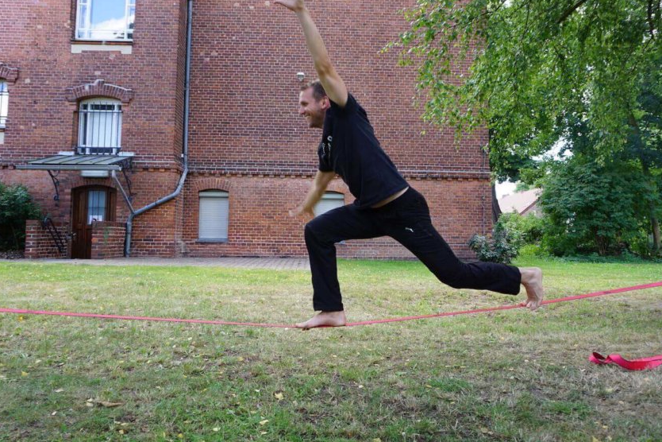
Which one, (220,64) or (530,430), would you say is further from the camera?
(220,64)

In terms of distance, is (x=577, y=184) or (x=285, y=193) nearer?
(x=285, y=193)

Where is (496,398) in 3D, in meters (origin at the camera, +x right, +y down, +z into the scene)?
(1.18, 1.26, 3.74)

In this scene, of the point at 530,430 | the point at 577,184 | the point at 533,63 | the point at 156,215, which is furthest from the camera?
the point at 577,184

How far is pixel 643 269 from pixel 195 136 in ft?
48.9

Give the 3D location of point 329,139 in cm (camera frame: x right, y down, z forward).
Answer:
(-1, -60, 385)

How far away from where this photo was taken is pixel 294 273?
11626mm

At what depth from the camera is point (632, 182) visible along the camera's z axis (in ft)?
71.1

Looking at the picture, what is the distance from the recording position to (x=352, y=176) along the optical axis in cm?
374

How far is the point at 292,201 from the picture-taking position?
17.0m

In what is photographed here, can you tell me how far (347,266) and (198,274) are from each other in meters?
4.40

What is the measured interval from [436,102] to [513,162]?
903 inches

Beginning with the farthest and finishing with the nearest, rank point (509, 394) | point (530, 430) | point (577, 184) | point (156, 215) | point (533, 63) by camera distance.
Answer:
point (577, 184) > point (156, 215) > point (533, 63) > point (509, 394) > point (530, 430)

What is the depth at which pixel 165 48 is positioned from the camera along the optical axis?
53.1ft

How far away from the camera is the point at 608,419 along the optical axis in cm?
338

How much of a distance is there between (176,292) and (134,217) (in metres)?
8.71

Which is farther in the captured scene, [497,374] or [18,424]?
[497,374]

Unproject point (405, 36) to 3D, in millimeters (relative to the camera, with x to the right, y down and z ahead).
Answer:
(1205, -2994, 8361)

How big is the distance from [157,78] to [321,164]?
13.8 metres

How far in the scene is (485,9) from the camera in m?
8.04

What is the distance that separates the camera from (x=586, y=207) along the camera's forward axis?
2167cm

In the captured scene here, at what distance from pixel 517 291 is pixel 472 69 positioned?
5.69m

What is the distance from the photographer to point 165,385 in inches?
157
